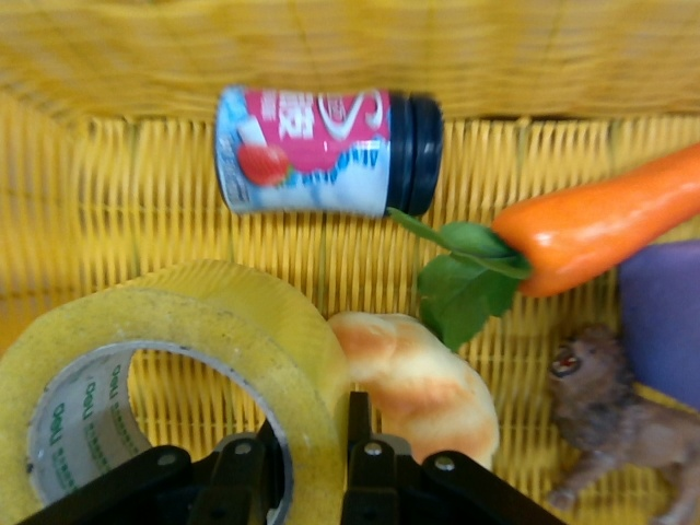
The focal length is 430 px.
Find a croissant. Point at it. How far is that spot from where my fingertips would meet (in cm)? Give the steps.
Where the fingertips would meet: pixel (324, 418), depth ≈ 16.4 cm
Croissant: pixel (421, 383), depth ≈ 17.2 cm
Forward = object depth − fingertip depth = 17.2 − 16.4 = 0.8 cm
Right of the fingertips ≈ 3.9 cm
Down from the fingertips ≈ -1.1 cm
Straight-line distance = √(forward² + right² + down²) = √(0.8² + 3.9² + (-1.1)²) = 4.1 cm
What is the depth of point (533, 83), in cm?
16.8
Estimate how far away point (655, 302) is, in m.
0.18
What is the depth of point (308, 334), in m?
0.13
